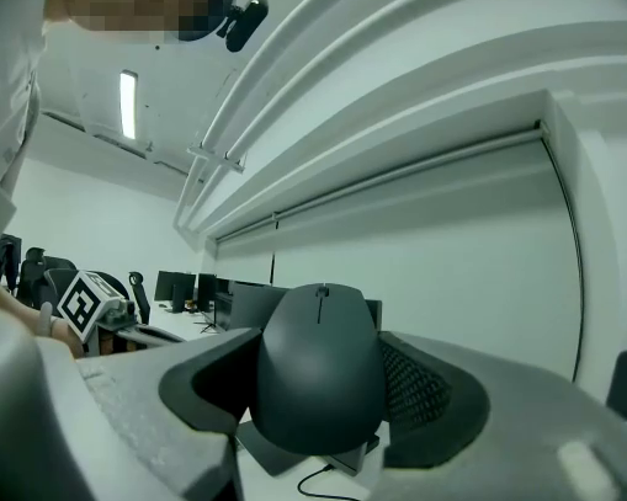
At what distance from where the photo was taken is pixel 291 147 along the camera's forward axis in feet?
3.26

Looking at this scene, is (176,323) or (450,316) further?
(176,323)

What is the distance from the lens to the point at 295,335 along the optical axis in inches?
3.66

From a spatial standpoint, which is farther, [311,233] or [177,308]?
[177,308]

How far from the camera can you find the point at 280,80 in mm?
1427

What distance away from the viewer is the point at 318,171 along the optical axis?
0.92m

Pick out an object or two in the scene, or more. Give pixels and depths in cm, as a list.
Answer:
- mouse (314, 363): 8.2 cm

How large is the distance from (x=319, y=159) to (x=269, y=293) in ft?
2.57

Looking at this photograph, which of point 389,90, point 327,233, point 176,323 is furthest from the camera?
point 176,323

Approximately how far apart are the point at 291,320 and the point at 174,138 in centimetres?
361.5

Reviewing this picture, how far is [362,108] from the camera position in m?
0.69

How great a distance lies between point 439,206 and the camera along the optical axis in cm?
64.7

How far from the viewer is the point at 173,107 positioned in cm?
169.4

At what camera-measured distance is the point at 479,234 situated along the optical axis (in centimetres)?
52.5

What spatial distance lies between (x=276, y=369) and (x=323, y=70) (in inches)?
34.49

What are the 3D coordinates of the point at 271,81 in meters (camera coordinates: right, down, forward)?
(-0.445, -1.719, 1.444)

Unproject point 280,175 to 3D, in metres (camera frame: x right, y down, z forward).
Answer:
(-0.246, -0.548, 1.276)

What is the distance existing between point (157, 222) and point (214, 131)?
2.91 metres
